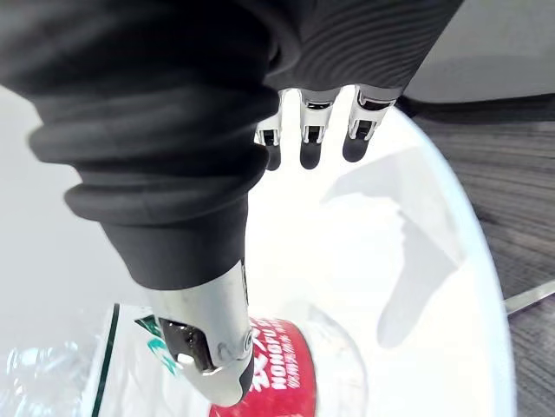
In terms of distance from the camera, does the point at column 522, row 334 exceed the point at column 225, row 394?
Yes.

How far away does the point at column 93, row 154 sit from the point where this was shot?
4.7 cm.

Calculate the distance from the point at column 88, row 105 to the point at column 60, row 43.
0.9 cm.

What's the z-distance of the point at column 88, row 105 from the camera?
4.4 cm.

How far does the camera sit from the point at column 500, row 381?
8.2 cm.

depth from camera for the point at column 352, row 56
6.9 cm.

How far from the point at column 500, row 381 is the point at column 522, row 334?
57.1 cm.

